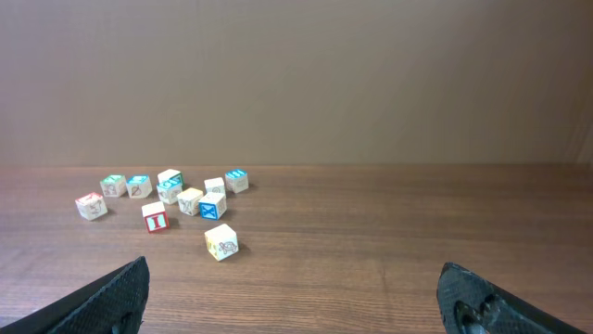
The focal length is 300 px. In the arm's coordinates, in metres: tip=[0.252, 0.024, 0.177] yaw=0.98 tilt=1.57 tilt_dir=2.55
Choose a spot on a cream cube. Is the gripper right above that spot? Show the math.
Cream cube: at (190, 196)
Where the gripper would land: below the picture
Gap right in the picture: about -0.169 m
Gap up in the picture: about 0.337 m
Picture right, in the arm's axes = (cos(yaw), sin(yaw)) = (cos(0.98), sin(0.98)) = (0.557, 0.830)
Picture up, in the arm's axes = (-sin(yaw), cos(yaw)) = (-0.830, 0.557)
Move = gap right * picture right + gap up * picture up = -0.169 * (0.557, 0.830) + 0.337 * (-0.830, 0.557) = (-0.374, 0.047) m
New position = tip + move = (0.252, 0.024) + (-0.374, 0.047) = (-0.122, 0.071) m
Distance to move = sqrt((-0.374)^2 + 0.047^2) = 0.377 m
Lined up (within 0.02 m)? 0.377 >= 0.02, so no
